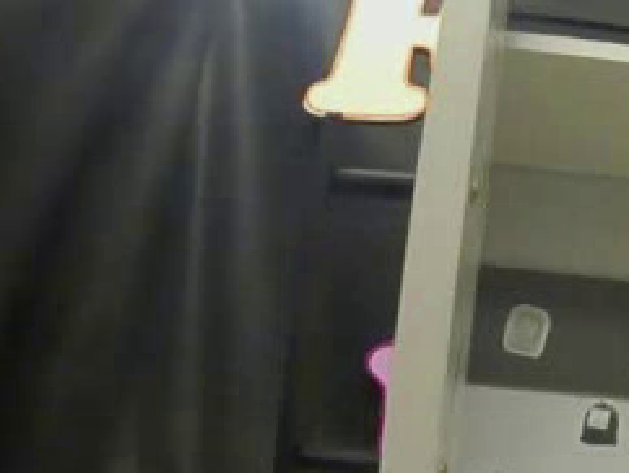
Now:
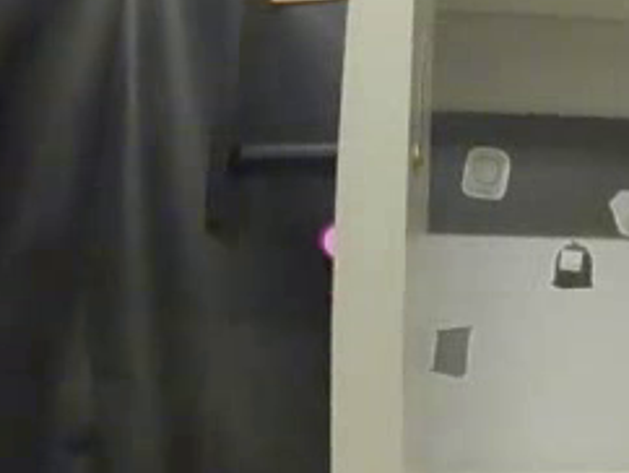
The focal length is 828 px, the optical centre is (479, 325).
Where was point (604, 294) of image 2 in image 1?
[627, 453]
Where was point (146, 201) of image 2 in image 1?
[206, 300]
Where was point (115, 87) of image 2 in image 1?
[185, 184]
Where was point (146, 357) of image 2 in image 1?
[192, 449]
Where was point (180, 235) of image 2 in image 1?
[235, 336]
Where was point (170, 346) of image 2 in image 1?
[215, 441]
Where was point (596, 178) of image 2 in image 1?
out of view
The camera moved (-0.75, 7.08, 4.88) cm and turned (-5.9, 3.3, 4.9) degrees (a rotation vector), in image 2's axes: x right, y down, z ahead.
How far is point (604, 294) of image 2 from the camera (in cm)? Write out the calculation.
Match in image 1: (627, 453)
Lens distortion: too large to triangulate
Estimated depth ≈ 69.8 cm
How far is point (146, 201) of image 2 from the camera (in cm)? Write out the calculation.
Match in image 1: (206, 300)
Lens distortion: too large to triangulate
Estimated depth ≈ 102.9 cm
